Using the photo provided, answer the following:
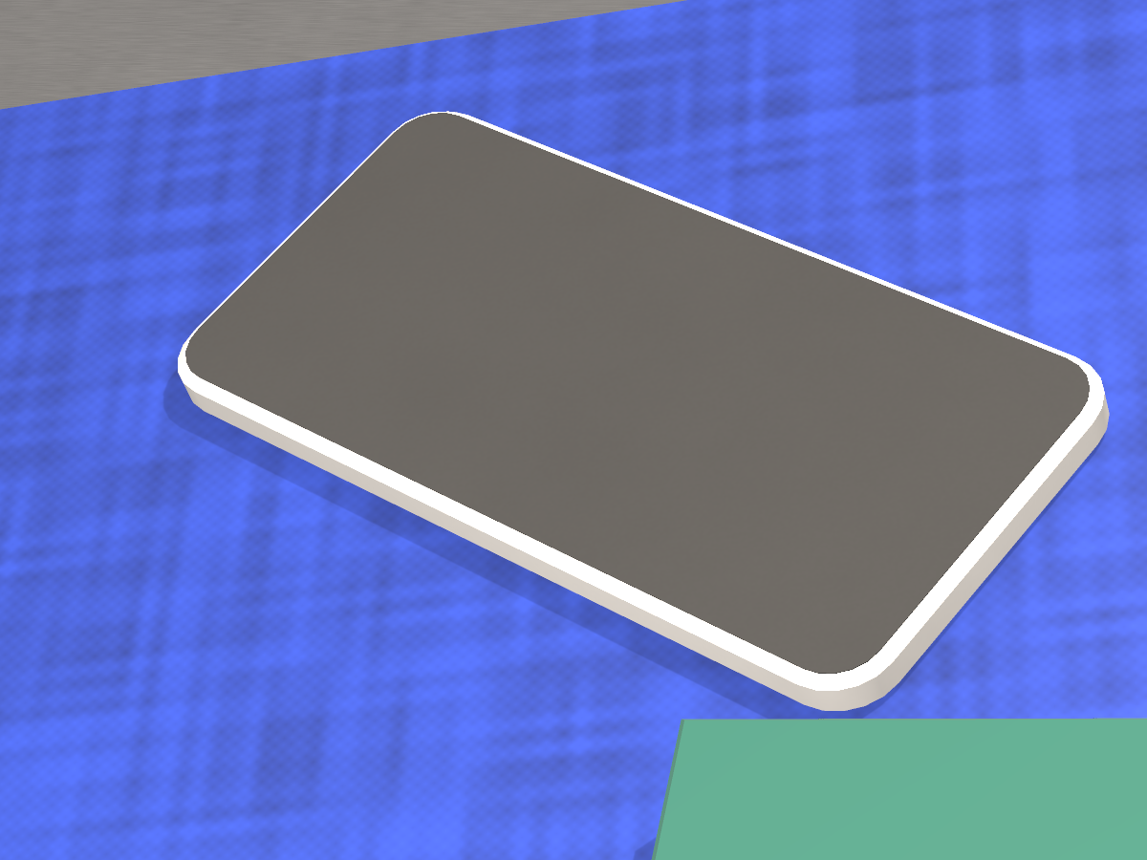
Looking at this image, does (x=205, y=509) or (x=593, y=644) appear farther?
(x=205, y=509)

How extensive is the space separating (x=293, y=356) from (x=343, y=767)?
0.276 ft

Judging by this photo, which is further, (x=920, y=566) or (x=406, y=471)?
(x=406, y=471)

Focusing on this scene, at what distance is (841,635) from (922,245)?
8.9 cm

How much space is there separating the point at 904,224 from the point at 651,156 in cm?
5.2

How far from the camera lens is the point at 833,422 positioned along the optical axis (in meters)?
0.584

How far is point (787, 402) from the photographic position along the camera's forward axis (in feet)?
1.932

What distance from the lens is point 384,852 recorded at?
560 mm

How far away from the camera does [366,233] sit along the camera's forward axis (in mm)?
641

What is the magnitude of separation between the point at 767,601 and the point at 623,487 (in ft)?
0.118

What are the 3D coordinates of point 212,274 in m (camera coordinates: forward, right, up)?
(0.657, -0.064, 0.028)

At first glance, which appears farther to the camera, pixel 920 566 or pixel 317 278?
pixel 317 278

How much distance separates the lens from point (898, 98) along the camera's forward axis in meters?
0.642

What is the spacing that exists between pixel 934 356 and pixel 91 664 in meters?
0.145

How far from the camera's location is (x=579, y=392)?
602 millimetres

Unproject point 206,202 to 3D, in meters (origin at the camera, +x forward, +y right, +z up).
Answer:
(0.671, -0.066, 0.041)

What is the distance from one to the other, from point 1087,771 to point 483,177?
18.3 cm

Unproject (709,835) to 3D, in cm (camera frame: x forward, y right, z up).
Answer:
(52.0, 1.9, -5.7)

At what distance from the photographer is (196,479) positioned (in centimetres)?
62.4

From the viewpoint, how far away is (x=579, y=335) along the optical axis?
2.005 feet

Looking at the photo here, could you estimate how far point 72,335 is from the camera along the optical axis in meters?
0.656
